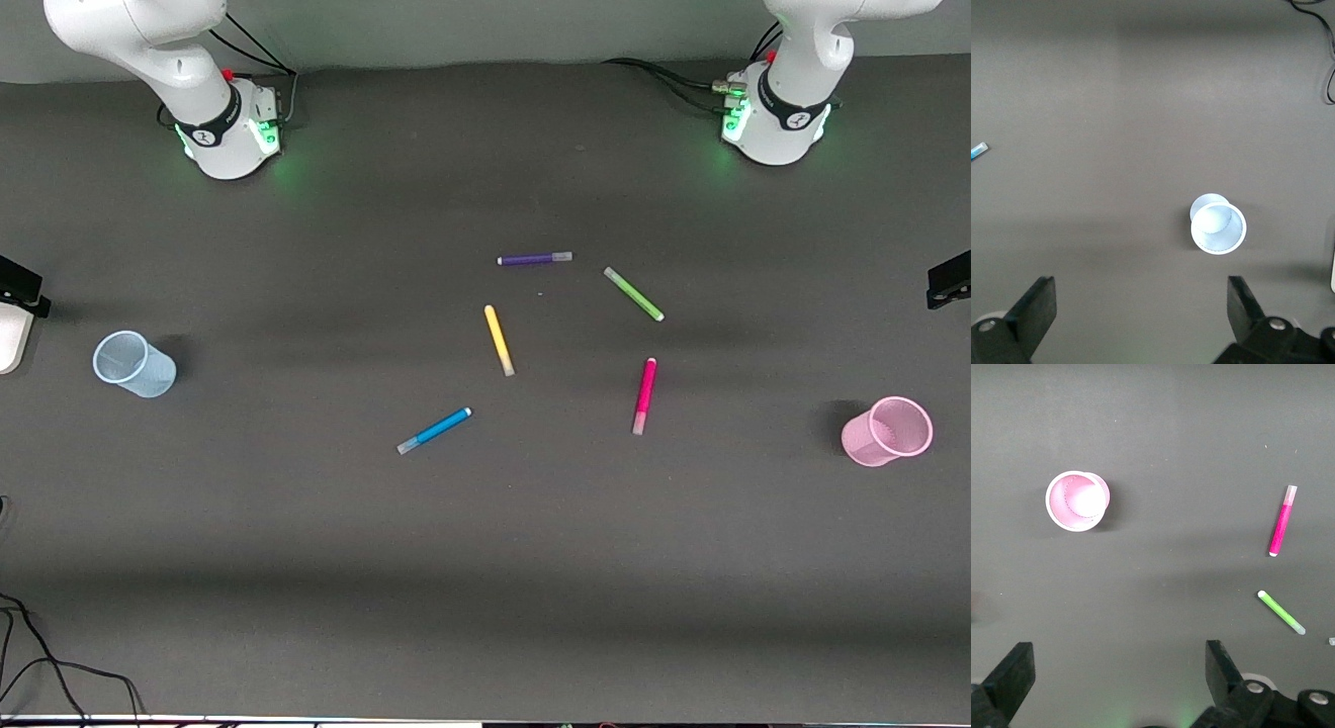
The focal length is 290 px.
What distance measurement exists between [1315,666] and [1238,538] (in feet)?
1.111

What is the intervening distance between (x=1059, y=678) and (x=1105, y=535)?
33.3 centimetres

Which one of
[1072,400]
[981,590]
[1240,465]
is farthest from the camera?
[981,590]

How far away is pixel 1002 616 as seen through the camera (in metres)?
0.577

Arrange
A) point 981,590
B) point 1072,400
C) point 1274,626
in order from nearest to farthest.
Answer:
point 1072,400 < point 981,590 < point 1274,626

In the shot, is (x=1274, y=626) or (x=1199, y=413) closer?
(x=1199, y=413)

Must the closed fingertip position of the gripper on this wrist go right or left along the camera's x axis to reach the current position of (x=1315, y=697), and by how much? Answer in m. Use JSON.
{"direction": "right", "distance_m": 0.072}

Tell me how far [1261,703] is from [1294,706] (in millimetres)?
15

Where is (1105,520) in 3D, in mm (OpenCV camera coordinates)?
(-89, -47, 539)

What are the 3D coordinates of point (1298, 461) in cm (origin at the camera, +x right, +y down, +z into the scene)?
(25.6, -14.9, 52.9)

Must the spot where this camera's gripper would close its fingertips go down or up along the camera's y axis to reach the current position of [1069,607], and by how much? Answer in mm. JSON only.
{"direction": "down", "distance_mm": 60}

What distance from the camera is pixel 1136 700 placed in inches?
25.24

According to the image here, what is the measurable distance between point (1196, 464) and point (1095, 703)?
1.789 feet

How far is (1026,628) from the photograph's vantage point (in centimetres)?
58.6

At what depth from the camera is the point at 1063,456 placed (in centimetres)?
50.7

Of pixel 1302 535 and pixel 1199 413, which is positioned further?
pixel 1302 535

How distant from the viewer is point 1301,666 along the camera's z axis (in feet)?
2.084

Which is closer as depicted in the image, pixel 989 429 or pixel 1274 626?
pixel 989 429

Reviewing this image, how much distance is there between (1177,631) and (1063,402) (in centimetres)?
47.5

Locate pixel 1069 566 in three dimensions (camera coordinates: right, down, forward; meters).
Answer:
(-0.161, 0.040, 0.557)

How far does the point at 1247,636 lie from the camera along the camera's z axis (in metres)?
0.611

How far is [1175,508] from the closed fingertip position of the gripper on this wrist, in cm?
40.3

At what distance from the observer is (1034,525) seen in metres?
0.535

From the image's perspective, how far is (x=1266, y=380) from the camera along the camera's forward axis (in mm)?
494

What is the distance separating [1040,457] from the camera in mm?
506

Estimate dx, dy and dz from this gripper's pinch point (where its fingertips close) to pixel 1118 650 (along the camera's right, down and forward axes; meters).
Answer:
(-0.054, 0.154, 0.444)

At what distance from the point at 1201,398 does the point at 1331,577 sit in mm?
419
